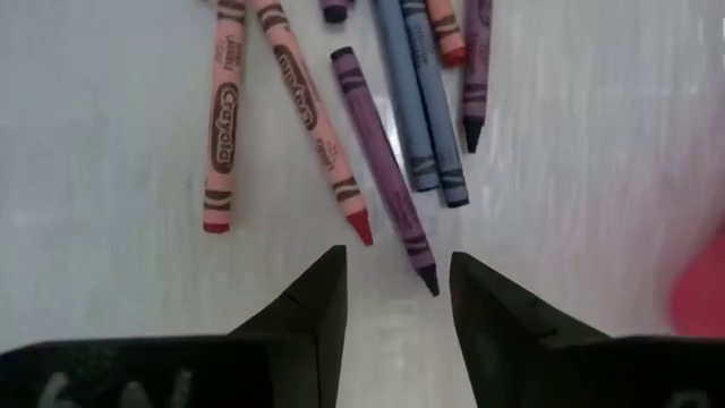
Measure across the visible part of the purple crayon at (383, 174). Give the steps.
Actual size ≈ 1.0 cm
Edge pixels: (374, 178), (399, 168)
Size in pixels = sqrt((399 - 374)^2 + (178 - 168)^2) = 27 px
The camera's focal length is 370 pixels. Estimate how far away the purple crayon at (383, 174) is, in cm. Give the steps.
Depth = focal length * actual size / size in pixels = 370 * 1.0 / 27 = 13.7 cm
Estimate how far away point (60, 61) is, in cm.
13.2
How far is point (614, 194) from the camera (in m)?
0.170
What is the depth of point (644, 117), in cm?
17.0
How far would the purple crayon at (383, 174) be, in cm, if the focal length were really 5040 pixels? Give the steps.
Depth = focal length * actual size / size in pixels = 5040 * 1.0 / 27 = 186.7 cm
